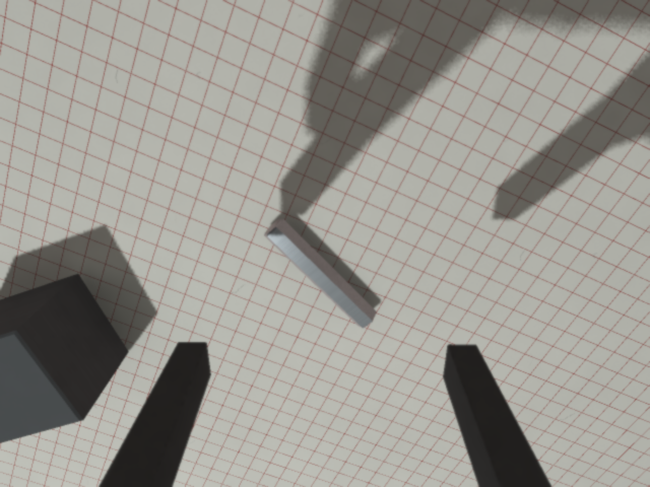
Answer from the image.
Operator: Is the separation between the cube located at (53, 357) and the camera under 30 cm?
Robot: yep
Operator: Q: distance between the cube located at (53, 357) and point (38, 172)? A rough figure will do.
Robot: 7 cm
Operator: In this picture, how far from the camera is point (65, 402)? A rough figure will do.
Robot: 16 cm
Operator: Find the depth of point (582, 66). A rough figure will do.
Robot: 15 cm
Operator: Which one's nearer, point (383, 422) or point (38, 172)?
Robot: point (38, 172)
